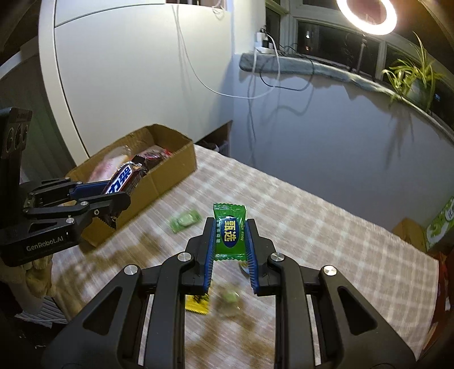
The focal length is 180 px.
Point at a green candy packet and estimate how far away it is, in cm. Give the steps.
Position in the image: (230, 217)
Opposite edges: (229, 203), (229, 259)
Size in pixels = 259 - 203 = 56 px
Real size: about 4.1 cm
Depth = focal length * real size / size in pixels = 180 * 4.1 / 56 = 13.2 cm
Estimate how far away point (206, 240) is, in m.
0.09
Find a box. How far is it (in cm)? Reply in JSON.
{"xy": [177, 167], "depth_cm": 29.4}
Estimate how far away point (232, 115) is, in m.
0.80
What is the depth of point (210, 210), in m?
0.27
